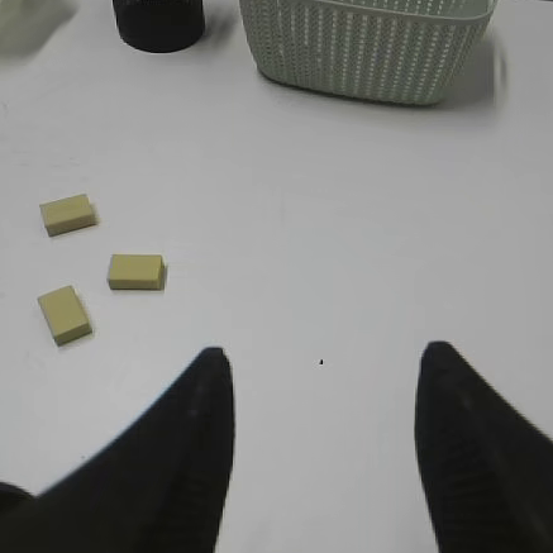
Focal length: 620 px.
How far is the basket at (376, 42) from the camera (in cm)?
48.4
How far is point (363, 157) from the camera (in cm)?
47.7
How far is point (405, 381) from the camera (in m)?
0.36
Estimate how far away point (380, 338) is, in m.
0.38
